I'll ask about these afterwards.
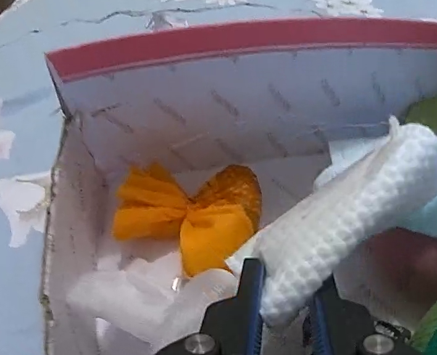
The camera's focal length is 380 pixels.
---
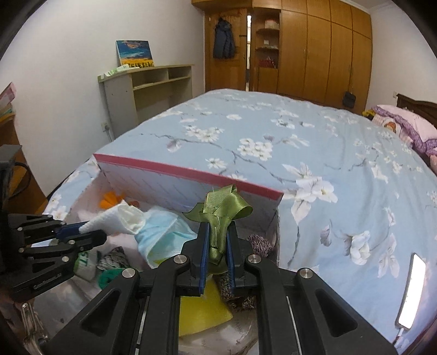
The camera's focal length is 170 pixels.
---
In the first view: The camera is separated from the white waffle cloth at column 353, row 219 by 102 mm.
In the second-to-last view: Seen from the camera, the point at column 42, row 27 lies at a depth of 370 mm.
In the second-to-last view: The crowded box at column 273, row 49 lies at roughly 157 mm from the camera.
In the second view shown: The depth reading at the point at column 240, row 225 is 216 mm.
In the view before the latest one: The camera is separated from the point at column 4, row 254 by 186 mm.
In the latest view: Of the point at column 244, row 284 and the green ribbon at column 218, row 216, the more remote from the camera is the green ribbon at column 218, row 216.
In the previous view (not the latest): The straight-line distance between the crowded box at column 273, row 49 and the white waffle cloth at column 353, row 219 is 88 mm.
